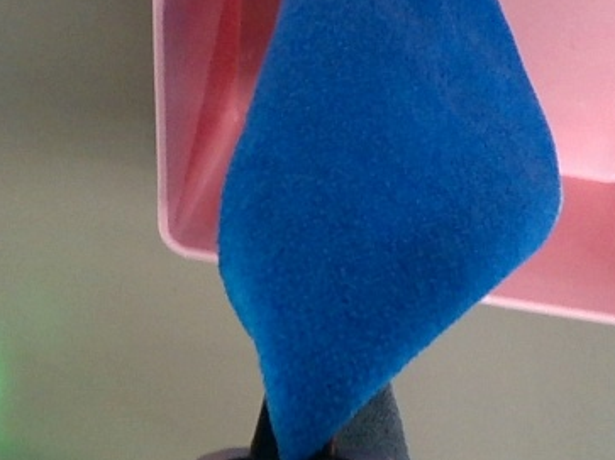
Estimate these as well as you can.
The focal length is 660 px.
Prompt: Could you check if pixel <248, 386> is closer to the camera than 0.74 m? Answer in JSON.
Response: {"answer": true}

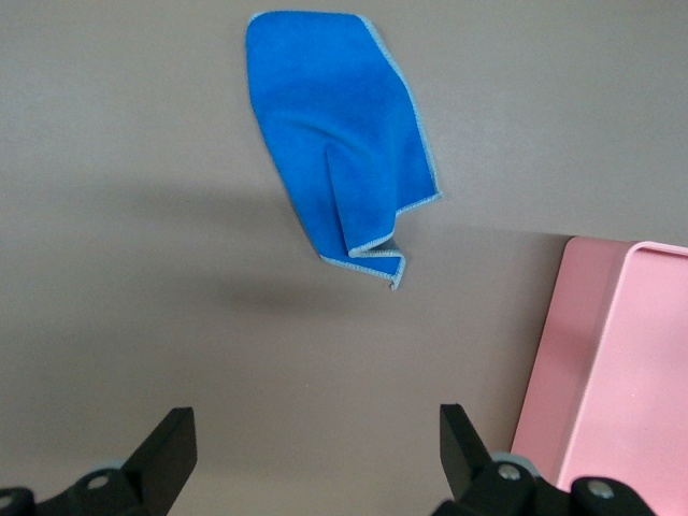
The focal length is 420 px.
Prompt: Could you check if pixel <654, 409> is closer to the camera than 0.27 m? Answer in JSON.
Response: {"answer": false}

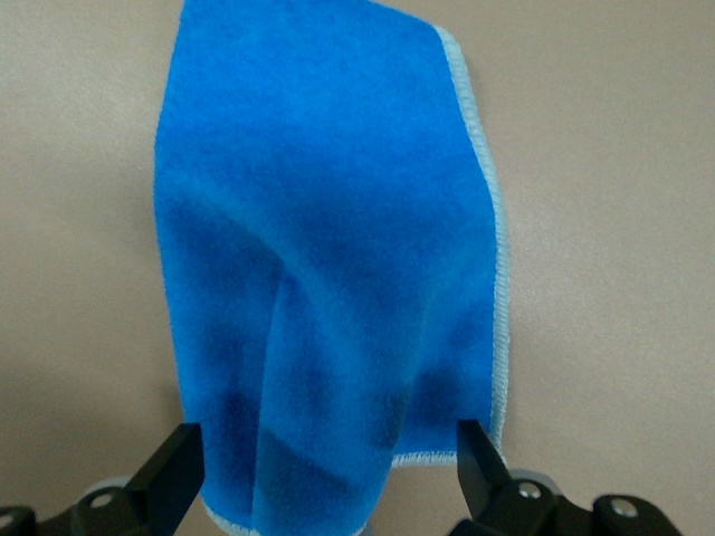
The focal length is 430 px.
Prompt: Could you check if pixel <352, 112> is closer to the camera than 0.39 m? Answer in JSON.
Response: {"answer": true}

